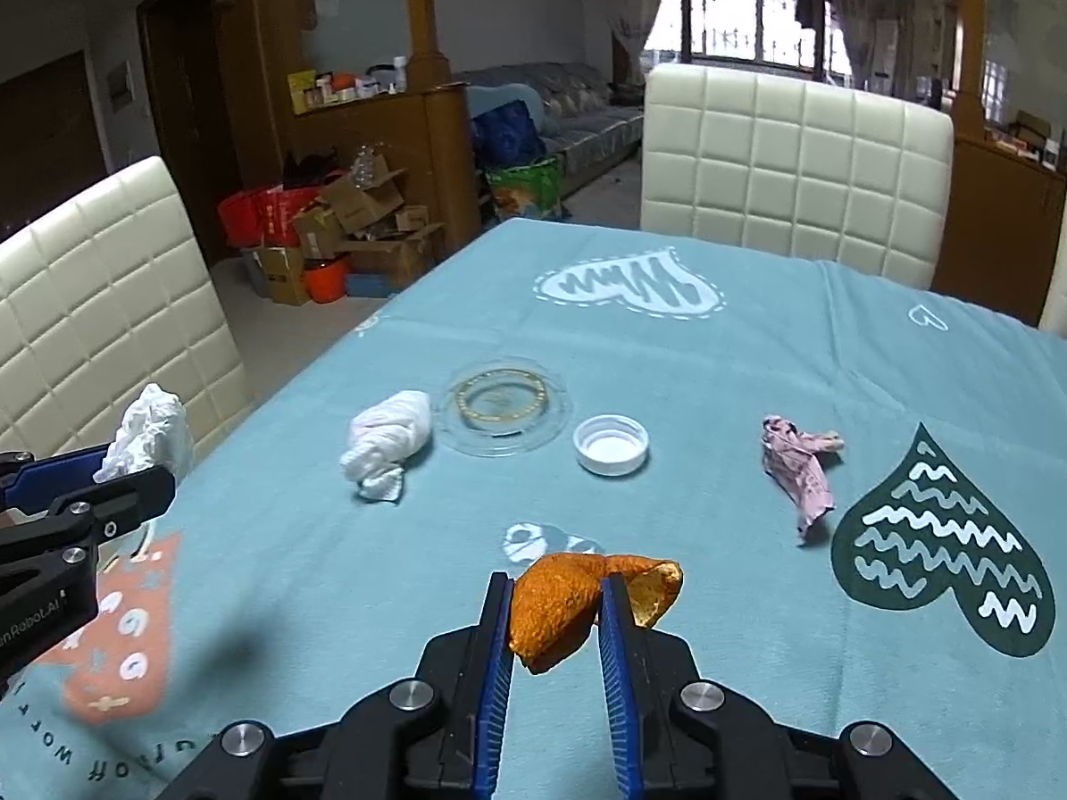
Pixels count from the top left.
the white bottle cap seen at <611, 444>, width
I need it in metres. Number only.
0.042

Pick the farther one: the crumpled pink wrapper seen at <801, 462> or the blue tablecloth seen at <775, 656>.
crumpled pink wrapper

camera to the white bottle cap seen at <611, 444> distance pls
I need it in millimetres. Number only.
308

